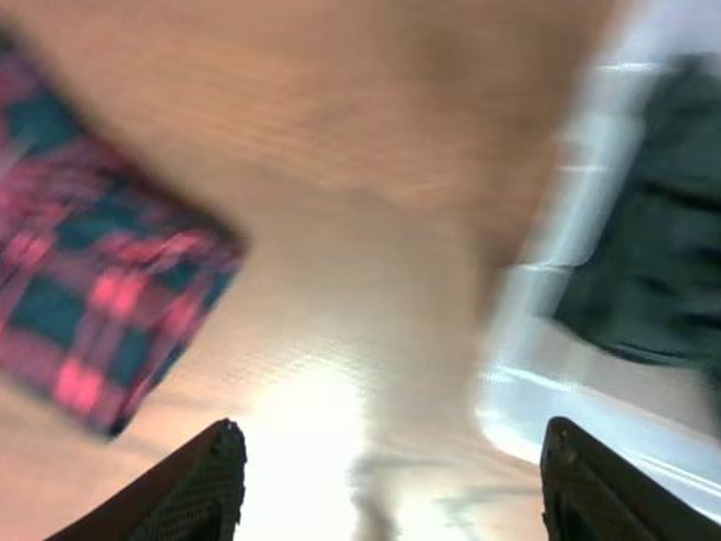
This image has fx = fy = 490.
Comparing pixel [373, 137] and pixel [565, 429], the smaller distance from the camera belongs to pixel [565, 429].
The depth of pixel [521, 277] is 0.357 meters.
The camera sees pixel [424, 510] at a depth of 0.373 meters.
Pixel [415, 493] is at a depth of 0.373 meters.
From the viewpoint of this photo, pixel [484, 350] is 0.363 meters away.
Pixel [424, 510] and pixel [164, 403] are 0.218 meters apart.
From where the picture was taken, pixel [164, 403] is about 0.386 meters away.
